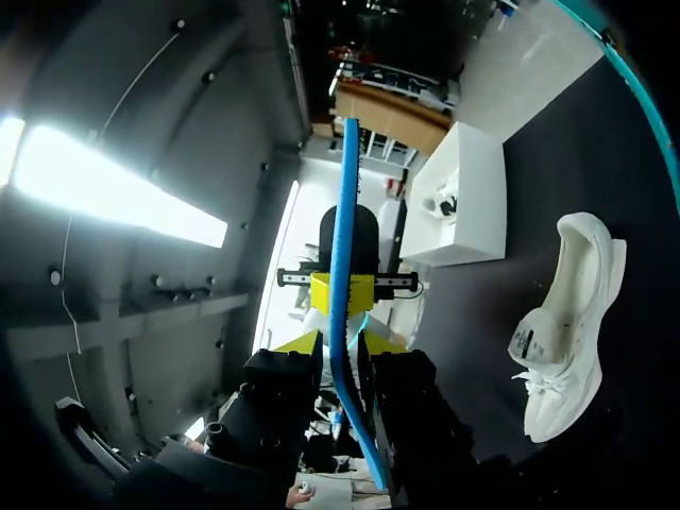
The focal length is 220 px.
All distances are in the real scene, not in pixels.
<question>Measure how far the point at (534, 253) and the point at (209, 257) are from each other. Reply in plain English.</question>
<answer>The actual distance between the point at (534, 253) and the point at (209, 257) is close to 13.8 feet.</answer>
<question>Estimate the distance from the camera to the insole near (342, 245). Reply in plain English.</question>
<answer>The image puts the insole near (342, 245) at a depth of 0.3 feet.</answer>
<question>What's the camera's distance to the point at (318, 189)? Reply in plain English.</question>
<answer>From the viewpoint of this photo, the point at (318, 189) is 16.2 feet away.</answer>
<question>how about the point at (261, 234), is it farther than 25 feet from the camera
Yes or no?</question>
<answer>no</answer>
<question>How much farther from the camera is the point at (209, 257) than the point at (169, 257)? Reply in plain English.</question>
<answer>Relative to the point at (169, 257), the point at (209, 257) is further back by 3.6 feet.</answer>
